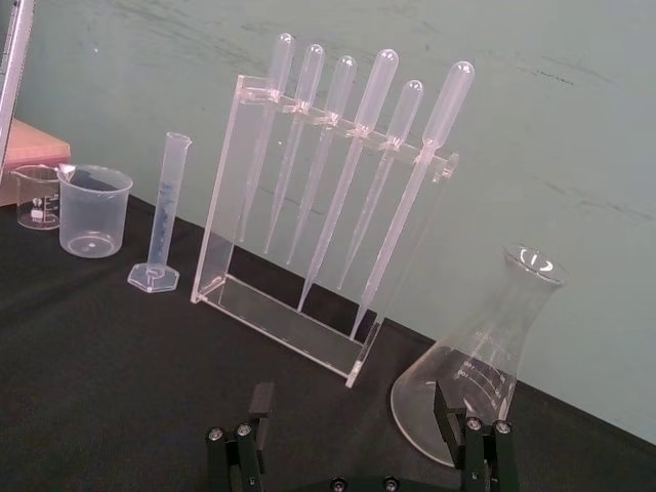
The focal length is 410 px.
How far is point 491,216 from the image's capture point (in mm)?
595

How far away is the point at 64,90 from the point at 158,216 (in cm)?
68.9

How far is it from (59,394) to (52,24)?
82.2 centimetres

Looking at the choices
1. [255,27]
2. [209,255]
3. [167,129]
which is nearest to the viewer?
[209,255]

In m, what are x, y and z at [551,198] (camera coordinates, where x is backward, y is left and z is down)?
(-0.559, -0.306, -0.076)

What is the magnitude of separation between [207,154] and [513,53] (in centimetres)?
51.8

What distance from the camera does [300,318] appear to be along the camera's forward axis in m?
0.367

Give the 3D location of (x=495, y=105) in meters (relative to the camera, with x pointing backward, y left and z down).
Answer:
(-0.547, -0.223, -0.201)

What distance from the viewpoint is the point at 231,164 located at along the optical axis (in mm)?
302

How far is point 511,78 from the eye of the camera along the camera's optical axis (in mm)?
531

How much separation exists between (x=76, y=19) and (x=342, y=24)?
519mm

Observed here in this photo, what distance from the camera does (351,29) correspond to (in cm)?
58.6

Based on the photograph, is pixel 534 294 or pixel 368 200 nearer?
pixel 534 294

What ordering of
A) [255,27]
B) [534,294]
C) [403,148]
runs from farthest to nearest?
[255,27]
[403,148]
[534,294]

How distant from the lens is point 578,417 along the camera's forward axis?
377 millimetres

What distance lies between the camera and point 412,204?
0.280 metres

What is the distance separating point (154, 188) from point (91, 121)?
7.31 inches

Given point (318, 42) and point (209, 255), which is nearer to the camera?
point (209, 255)

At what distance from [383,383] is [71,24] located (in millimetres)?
857

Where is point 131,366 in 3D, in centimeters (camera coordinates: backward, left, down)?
(-27.0, 13.5, 7.7)

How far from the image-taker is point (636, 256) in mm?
544

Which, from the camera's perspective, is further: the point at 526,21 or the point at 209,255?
the point at 526,21

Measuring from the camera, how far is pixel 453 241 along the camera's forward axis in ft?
2.056
